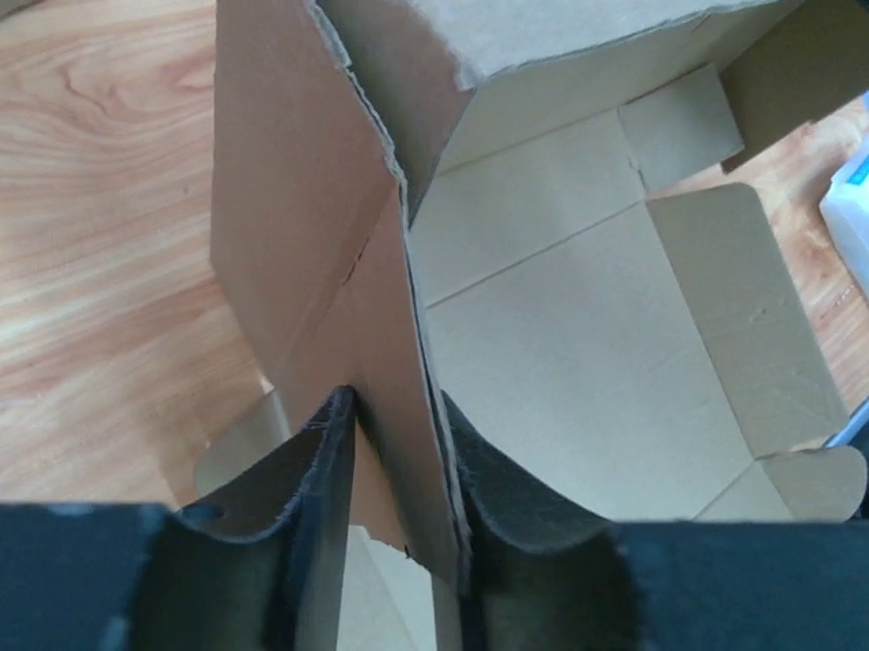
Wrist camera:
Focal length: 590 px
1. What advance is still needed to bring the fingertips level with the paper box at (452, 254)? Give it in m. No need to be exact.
0.09
